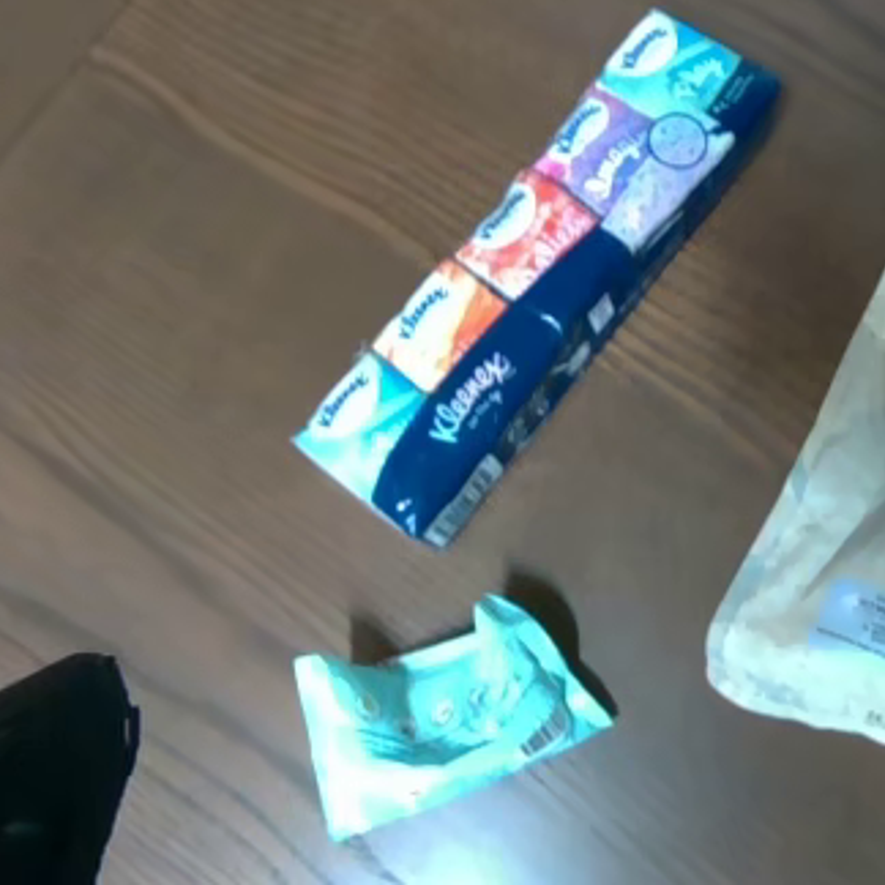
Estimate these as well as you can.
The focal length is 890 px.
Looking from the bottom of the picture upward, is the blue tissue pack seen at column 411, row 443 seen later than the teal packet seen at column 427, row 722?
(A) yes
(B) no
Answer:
A
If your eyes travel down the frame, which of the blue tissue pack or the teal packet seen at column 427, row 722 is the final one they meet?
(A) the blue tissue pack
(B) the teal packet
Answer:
B
